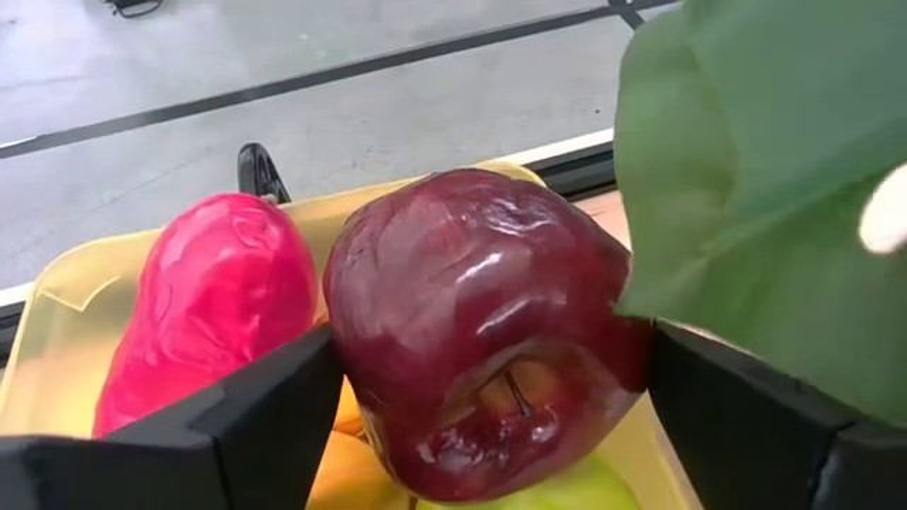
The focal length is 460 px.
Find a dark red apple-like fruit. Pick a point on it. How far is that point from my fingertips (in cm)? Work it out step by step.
Where the fingertips would meet: at (498, 339), depth ≈ 11.0 cm
Dark red apple-like fruit: at (496, 360), depth ≈ 8.1 cm
Ahead = object depth - fingertip depth = 8.1 - 11.0 = -2.9 cm
Right of the fingertips ≈ -0.3 cm
Down from the fingertips ≈ -0.1 cm
Distance = √(ahead² + right² + down²) = √((-2.9)² + (-0.3)² + (-0.1)²) = 2.9 cm
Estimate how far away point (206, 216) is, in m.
0.143
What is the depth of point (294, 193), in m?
1.413
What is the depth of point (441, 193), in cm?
9.1
